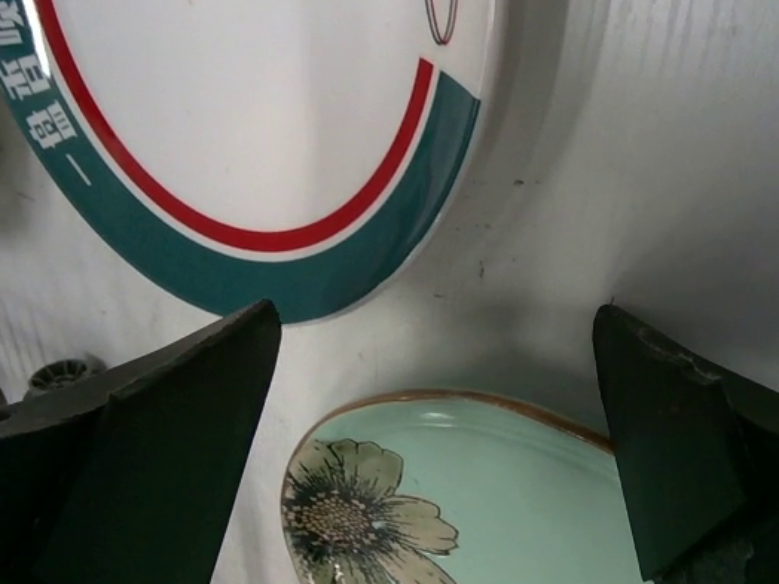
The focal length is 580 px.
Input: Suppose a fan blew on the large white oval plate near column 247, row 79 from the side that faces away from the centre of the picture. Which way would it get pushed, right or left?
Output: right
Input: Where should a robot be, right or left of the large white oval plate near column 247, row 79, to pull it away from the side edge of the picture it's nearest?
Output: right
